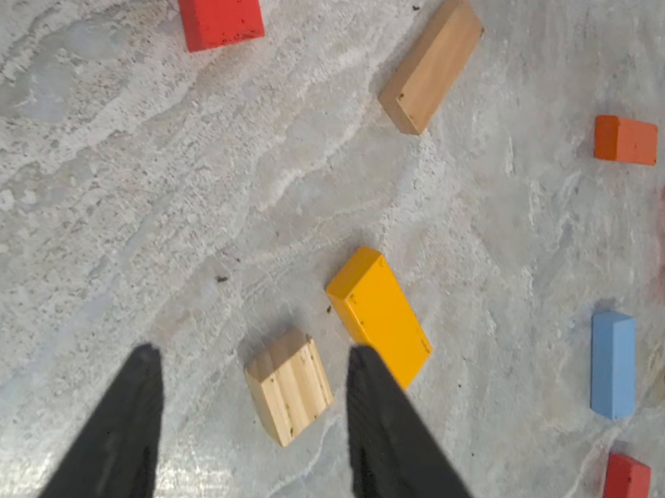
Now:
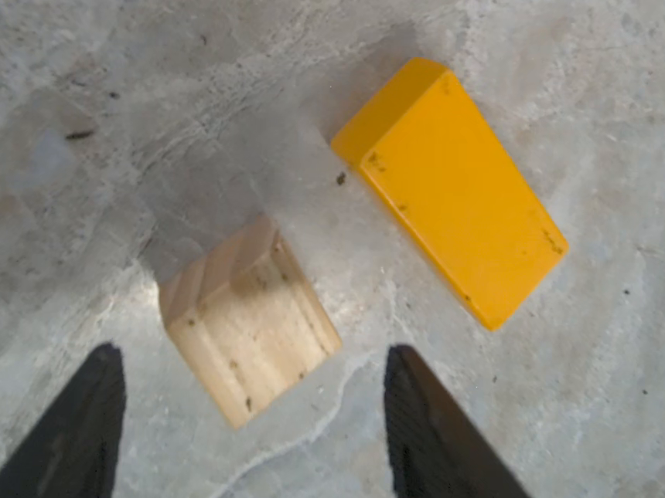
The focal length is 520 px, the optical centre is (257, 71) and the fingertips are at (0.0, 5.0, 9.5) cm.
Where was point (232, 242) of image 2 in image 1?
[280, 341]
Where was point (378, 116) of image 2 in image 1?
[349, 274]
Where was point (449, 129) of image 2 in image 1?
[382, 281]
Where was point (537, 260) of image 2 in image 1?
[418, 357]
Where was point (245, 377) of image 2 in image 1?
[292, 414]
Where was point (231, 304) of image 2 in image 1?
[289, 369]
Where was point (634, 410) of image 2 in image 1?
[468, 467]
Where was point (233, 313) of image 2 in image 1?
[289, 374]
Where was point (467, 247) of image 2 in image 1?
[389, 346]
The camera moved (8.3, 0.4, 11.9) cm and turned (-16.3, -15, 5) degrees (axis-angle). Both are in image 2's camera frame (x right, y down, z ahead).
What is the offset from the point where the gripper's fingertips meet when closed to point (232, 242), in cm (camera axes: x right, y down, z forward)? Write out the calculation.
Same point in image 1: (280, 341)
Lens distortion: small
With the camera's turn undone = (280, 341) rotated by (16.3, 15, -5) degrees = (429, 173)
Shift in x = 429 - 232 = 197 px
Pixels from centre = 429 - 257 = 172 px
Depth = (focal length * move right - pixels from centre * move ahead) / shift = (520 * 8.3 - 172 * 11.9) / 197 = (4316 - 2046.8) / 197 = 2269.2 / 197 = 11.5 cm
Right of the camera ~ -0.5 cm
Down from the camera ~ 3.5 cm
From the fingertips = (right, down, depth) - fingertips = (-0.5, 3.5, 11.5) - (0.0, 5.0, 9.5) = (-0.5, -1.5, 2.0) cm
Would closing now pinch that exact spot? no
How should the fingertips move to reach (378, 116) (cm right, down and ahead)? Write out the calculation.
Same point in image 1: (349, 274)
Lens distortion: small
With the camera's turn undone = (349, 274) rotated by (16.3, 15, -5) degrees = (501, 111)
Shift in x = 501 - 378 = 123 px
Pixels from centre = 501 - 257 = 244 px
Depth = (focal length * move right - pixels from centre * move ahead) / shift = (520 * 8.3 - 244 * 11.9) / 123 = (4316 - 2903.6) / 123 = 1412.4 / 123 = 11.5 cm
Right of the camera = (x - centre x) * depth / focal length = (378 - 257) * 11.5 / 520 = 2.7 cm
Down from the camera = (y - centre y) * depth / focal length = (116 - 71) * 11.5 / 520 = 1.0 cm
From the fingertips = (right, down, depth) - fingertips = (2.7, 1.0, 11.5) - (0.0, 5.0, 9.5) = (2.7, -4.0, 2.0) cm
Would closing now pinch that exact spot? no
